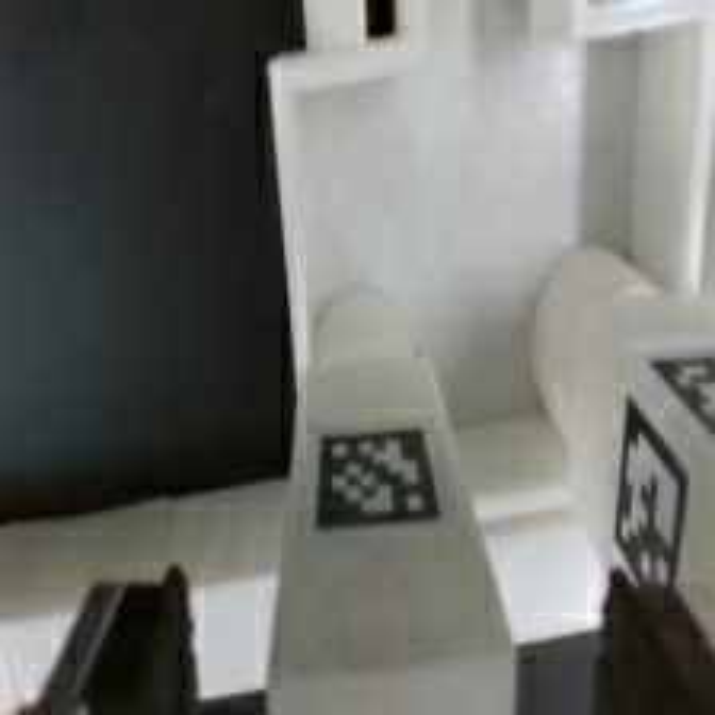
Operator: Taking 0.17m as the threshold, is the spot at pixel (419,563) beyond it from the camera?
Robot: no
